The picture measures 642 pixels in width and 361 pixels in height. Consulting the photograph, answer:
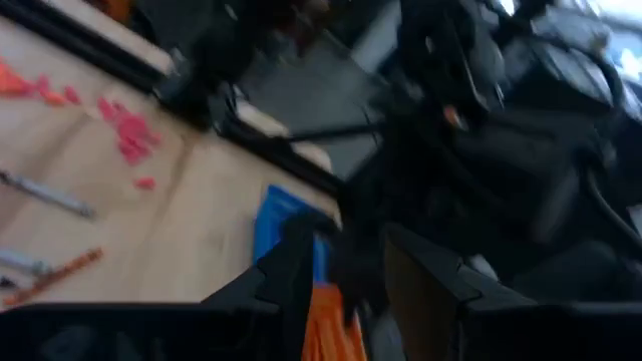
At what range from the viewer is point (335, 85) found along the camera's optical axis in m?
4.00

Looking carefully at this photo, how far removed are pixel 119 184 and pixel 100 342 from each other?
430mm

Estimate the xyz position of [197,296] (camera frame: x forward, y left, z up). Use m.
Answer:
(0.365, 0.142, -0.127)

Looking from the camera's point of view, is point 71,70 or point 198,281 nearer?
point 198,281

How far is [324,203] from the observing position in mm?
691

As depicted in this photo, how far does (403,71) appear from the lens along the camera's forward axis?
24.8 cm

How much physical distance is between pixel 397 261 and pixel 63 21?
668 millimetres

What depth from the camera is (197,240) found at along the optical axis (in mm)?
418

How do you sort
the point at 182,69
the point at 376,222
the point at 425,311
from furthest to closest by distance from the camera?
the point at 182,69 → the point at 376,222 → the point at 425,311

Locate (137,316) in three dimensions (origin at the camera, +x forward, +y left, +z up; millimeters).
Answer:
(34, 20, -14)

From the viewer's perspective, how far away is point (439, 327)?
0.07m

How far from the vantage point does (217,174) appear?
20.93 inches

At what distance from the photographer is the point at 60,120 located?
406mm

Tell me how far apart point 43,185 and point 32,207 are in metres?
0.03

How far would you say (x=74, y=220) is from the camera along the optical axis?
13.19 inches

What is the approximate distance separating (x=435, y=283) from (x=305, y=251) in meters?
0.03

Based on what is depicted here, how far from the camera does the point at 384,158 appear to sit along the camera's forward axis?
9.87 inches

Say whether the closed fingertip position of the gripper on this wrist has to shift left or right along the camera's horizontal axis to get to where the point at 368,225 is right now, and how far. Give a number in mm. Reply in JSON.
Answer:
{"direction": "right", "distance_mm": 25}

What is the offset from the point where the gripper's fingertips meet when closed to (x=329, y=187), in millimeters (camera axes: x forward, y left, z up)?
(600, -4, 12)

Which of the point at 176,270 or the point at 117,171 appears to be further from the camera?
the point at 117,171

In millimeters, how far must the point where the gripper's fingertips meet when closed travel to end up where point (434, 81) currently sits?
166

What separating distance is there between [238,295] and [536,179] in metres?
0.18

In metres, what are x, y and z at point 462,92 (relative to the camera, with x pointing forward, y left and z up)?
(0.217, -0.094, 0.061)

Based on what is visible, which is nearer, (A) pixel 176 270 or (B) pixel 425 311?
(B) pixel 425 311

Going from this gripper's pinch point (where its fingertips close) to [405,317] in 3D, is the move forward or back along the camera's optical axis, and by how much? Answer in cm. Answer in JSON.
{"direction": "back", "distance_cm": 2.3}

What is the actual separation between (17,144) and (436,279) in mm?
459

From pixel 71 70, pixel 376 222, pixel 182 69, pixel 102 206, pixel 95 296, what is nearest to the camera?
pixel 376 222
